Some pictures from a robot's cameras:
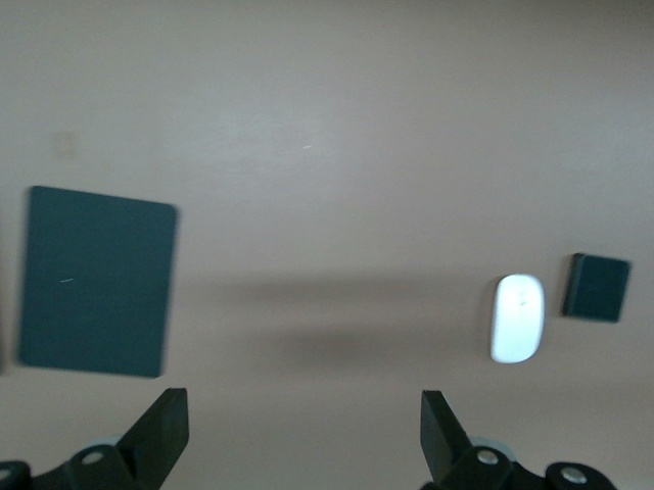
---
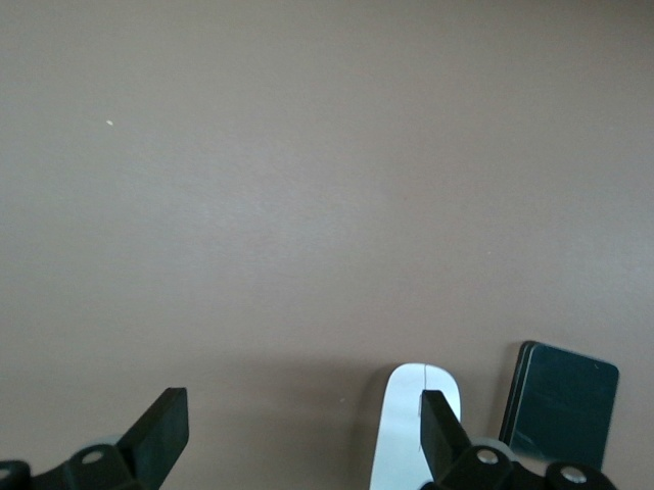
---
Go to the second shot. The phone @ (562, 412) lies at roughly 29.8 centimeters from the camera.
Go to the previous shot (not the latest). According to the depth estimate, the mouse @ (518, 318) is 48.7 centimeters from the camera.
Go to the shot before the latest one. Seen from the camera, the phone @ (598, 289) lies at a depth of 50.5 centimeters.
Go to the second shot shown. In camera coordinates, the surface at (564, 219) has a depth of 31.7 centimeters.
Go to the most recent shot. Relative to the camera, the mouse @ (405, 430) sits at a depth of 27.8 centimeters.
